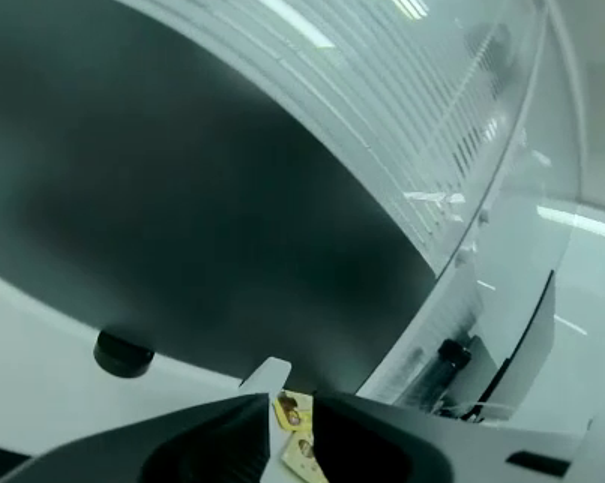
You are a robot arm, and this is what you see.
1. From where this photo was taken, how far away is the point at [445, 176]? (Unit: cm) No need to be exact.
32 cm
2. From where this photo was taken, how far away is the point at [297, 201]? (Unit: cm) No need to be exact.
19 cm
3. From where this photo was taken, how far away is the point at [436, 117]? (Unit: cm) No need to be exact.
29 cm
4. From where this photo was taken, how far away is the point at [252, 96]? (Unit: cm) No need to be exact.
16 cm
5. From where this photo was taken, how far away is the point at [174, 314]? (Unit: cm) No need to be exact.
17 cm
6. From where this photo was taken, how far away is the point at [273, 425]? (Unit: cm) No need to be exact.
19 cm
